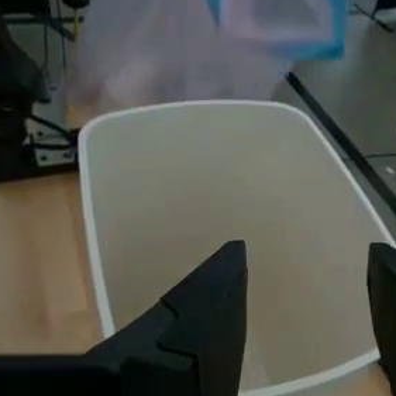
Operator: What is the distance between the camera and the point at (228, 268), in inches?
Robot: Approx. 3.5 inches
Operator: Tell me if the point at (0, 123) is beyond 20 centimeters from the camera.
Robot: Yep
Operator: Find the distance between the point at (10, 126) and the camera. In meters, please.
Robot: Approx. 0.593 meters
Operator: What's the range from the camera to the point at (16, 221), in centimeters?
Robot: Approx. 63.6 centimeters
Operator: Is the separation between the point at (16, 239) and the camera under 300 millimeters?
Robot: Nope
